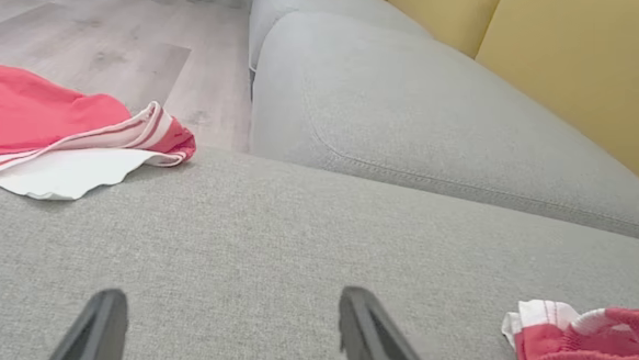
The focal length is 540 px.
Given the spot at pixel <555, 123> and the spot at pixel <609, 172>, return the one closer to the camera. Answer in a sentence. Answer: Between the spot at pixel <555, 123> and the spot at pixel <609, 172>, the lens is nearest to the spot at pixel <609, 172>.
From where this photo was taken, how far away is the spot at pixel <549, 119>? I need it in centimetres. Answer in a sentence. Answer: Along the camera's viewing axis, the spot at pixel <549, 119> is 107.4 cm out.
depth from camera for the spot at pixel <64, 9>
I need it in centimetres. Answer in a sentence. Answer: The distance from the camera to the spot at pixel <64, 9> is 246.1 cm.
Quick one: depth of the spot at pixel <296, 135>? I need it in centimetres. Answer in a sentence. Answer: The camera's distance to the spot at pixel <296, 135> comes out to 76.7 cm.
